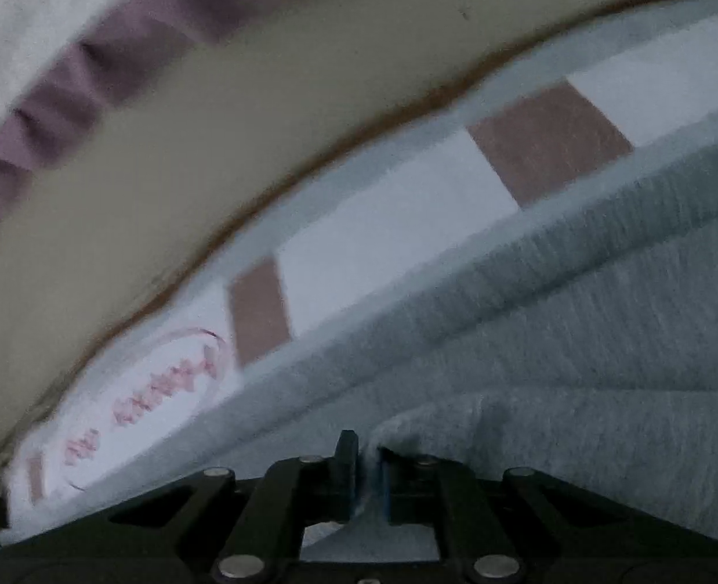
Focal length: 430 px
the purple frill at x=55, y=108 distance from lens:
17.7 cm
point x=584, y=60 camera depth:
20.1 cm
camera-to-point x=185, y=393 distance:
26.4 cm
